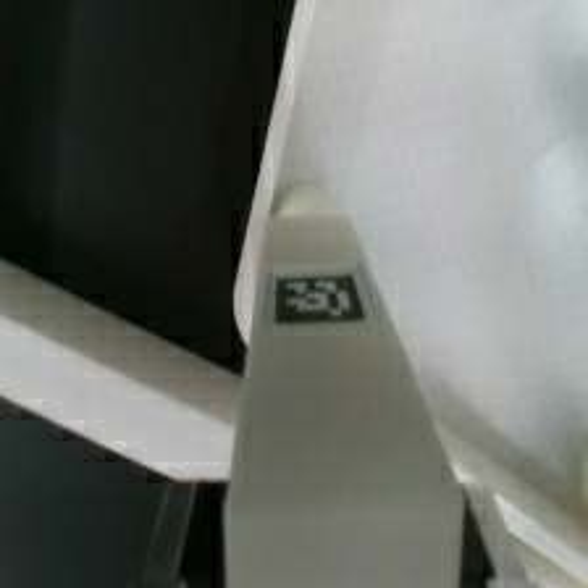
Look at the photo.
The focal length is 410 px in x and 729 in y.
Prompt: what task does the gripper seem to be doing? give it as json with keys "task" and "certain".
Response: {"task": "unclear, the gripper is up close to a pale edge or surface", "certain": false}

Prompt: dist the point at (473, 237) to the surface at (518, 379)?
Response: Approximately 1.9 inches.

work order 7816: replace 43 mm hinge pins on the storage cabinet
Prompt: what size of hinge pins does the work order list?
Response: 43 mm

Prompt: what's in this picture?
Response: a close-up from a gripper camera shows a pale tapered gripper part with a black and white square marker on it, in front of a whitish surface on the right and dark areas on the left.

Prompt: How far does the camera sit from the point at (473, 237)?
Response: Roughly 7.5 inches from the viewpoint.

Prompt: I'd like the distance from the camera to the surface at (156, 507).
Response: 8.5 inches, roughly.

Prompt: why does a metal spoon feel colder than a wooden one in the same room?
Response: metal conducts heat away from your hand faster than wood does.

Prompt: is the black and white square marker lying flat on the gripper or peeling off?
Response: it looks flat against the surface.

